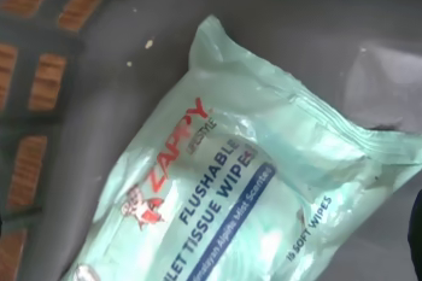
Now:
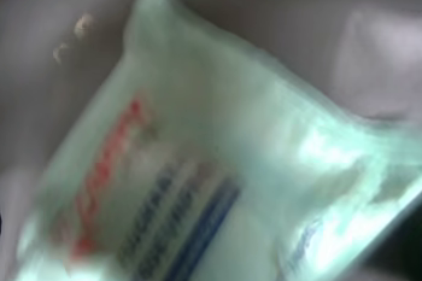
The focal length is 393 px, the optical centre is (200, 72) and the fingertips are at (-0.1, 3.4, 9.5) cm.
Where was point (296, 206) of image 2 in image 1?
[314, 189]
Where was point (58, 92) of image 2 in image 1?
[129, 94]
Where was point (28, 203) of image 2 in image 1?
[109, 173]
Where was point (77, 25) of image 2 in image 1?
[147, 43]
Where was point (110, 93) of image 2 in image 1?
[178, 94]
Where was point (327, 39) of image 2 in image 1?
[339, 65]
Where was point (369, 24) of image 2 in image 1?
[373, 55]
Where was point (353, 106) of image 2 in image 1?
[358, 118]
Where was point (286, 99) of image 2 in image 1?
[307, 111]
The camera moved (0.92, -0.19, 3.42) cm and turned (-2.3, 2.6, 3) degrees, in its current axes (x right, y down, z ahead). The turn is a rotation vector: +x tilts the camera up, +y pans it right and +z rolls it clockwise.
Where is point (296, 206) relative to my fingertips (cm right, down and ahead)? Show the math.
Match in image 1: (314, 189)
Lens distortion: small
Without the rotation = (314, 189) rotated by (2.3, -2.6, -3) degrees = (299, 165)
Shift in y = 165 - 206 = -41 px
Pixels from centre = 165 - 72 = 93 px
Depth = (focal length × move down - pixels from centre × move ahead) / shift = (393 × (-0.19) - 93 × 3.42) / (-41) = (-74.67 - 318.06) / (-41) = -392.73 / (-41) = 9.6 cm
Right of the camera = (x - centre x) × depth / focal length = (296 - 200) × 9.6 / 393 = 2.3 cm
Down from the camera = (y - centre y) × depth / focal length = (206 - 72) × 9.6 / 393 = 3.3 cm
Offset = (right, down, depth) - fingertips = (2.3, 3.3, 9.6) - (-0.1, 3.4, 9.5) = (2.4, -0.1, 0.1) cm
Between the fingers? maybe
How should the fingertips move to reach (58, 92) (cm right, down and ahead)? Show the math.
Match in image 1: (129, 94)
Lens distortion: small
Without the rotation = (129, 94) rotated by (2.3, -2.6, -3) degrees = (111, 83)
Shift in x = 111 - 58 = 53 px
Pixels from centre = 111 - 200 = -89 px
Depth = (focal length × move right - pixels from centre × move ahead) / shift = (393 × 0.92 - (-89) × 3.42) / 53 = (361.56 - (-304.38)) / 53 = 665.94 / 53 = 12.6 cm
Right of the camera = (x - centre x) × depth / focal length = (58 - 200) × 12.6 / 393 = -4.6 cm
Down from the camera = (y - centre y) × depth / focal length = (92 - 72) × 12.6 / 393 = 0.6 cm
Offset = (right, down, depth) - fingertips = (-4.6, 0.6, 12.6) - (-0.1, 3.4, 9.5) = (-4.5, -2.8, 3.1) cm
Between the fingers? no
